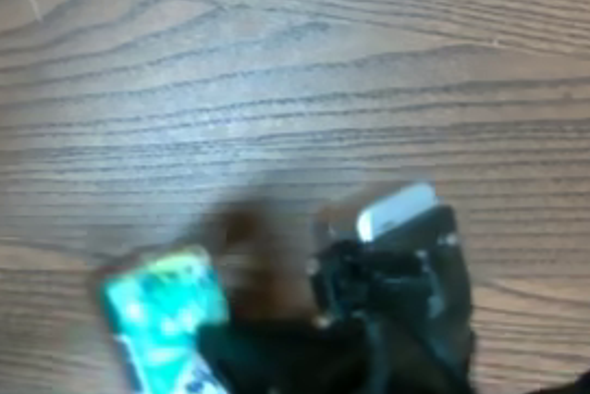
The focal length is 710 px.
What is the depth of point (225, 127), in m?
0.34
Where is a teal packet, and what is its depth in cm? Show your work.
Position in the image: (160, 294)
Edge pixels: (124, 353), (228, 314)
Apparent span = sqrt((228 - 124)**2 + (353 - 314)**2) = 111 px
True span ~ 5.0 cm
Depth = focal length * true span / apparent span = 710 * 5.0 / 111 = 32.0 cm
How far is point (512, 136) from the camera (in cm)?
36.9
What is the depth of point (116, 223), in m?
0.34
